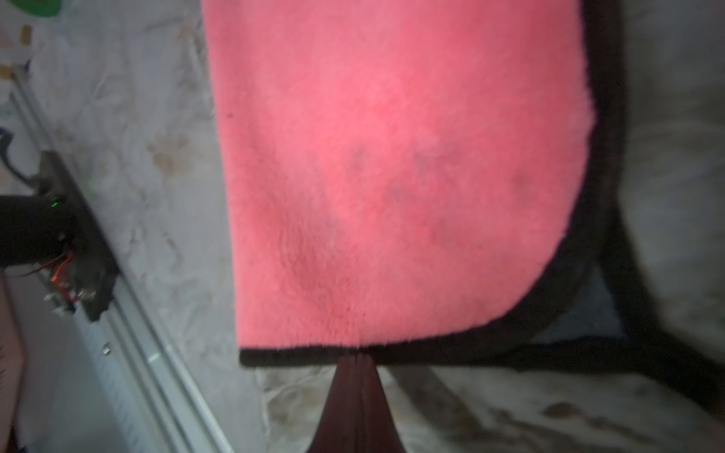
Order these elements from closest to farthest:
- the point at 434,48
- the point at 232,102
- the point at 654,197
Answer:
the point at 654,197 < the point at 434,48 < the point at 232,102

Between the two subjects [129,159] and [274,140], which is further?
[129,159]

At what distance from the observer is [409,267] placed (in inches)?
3.77

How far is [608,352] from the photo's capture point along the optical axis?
0.237 feet

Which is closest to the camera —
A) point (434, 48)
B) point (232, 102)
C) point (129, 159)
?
point (434, 48)

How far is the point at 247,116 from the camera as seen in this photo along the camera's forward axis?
130 millimetres

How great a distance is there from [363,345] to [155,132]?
20.5 cm

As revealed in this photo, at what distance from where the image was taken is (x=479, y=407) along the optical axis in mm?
89

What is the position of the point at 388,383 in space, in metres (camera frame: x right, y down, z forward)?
(0.013, 0.061, 0.105)

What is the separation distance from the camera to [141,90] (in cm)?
19.5

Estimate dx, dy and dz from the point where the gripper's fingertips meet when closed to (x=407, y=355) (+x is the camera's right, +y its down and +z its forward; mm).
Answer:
(19, -4, 3)

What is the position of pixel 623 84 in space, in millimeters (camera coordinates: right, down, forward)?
(72, -35, 69)

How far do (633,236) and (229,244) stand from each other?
17.3 centimetres

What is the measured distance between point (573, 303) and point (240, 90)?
0.162 metres

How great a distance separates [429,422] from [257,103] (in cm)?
15.2

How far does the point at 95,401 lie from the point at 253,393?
251 mm

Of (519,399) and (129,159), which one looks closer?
(519,399)

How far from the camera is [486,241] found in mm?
85

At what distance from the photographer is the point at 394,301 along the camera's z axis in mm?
99

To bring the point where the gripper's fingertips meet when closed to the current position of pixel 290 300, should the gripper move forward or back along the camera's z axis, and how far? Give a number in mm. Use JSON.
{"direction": "forward", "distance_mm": 24}

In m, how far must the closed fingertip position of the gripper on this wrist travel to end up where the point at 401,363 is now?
0.017

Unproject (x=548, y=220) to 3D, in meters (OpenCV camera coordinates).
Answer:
(0.058, -0.001, 0.077)

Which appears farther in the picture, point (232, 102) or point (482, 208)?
point (232, 102)

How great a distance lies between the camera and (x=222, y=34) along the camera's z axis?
0.455 feet

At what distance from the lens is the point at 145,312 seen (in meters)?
0.205

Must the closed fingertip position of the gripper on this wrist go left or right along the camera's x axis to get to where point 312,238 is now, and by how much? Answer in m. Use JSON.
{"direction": "left", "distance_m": 0.020}

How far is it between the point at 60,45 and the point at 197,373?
369mm
